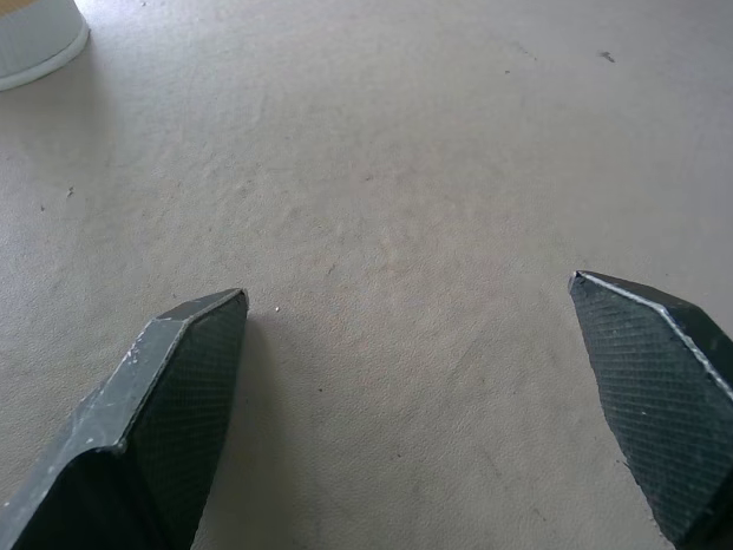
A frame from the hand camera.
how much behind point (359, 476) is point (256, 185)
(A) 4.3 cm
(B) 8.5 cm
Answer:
A
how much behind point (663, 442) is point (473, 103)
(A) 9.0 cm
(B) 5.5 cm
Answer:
A
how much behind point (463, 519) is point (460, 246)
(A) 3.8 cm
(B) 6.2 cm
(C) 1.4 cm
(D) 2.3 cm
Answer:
A
